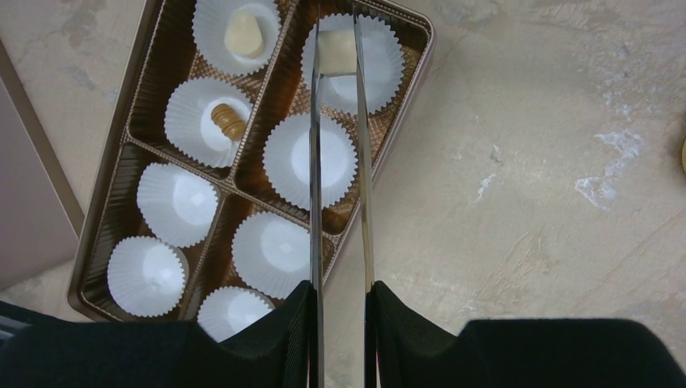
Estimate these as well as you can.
estimated width of the cream-white chocolate at (340,50)	0.018 metres
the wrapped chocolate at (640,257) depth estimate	no wrapped chocolate in view
